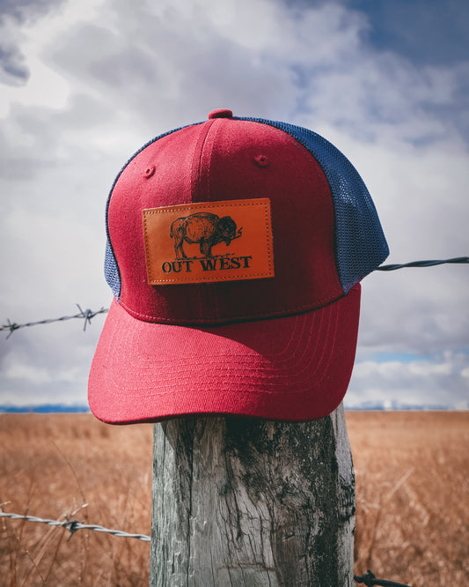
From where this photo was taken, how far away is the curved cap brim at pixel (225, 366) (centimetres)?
42.1 cm
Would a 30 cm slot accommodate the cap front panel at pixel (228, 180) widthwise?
yes
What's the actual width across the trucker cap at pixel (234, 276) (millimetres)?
184 mm
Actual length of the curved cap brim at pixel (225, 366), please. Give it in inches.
6.8 in
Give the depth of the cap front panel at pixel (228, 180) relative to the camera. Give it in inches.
17.6 in
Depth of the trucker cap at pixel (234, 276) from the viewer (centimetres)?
44.7 cm
